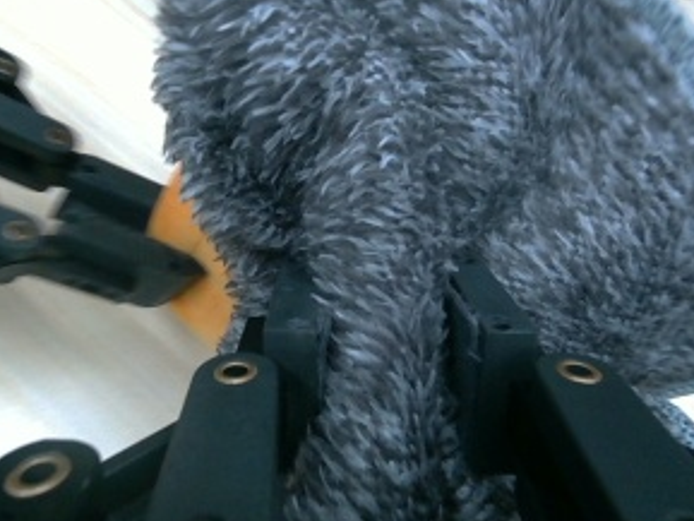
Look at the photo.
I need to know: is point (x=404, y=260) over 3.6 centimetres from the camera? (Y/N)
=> Y
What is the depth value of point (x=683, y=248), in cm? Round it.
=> about 9 centimetres
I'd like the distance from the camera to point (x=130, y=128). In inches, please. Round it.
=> about 9 inches
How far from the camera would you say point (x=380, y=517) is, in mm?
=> about 75 millimetres
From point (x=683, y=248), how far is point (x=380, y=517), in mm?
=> about 70 millimetres
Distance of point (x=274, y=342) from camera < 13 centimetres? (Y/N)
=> Y
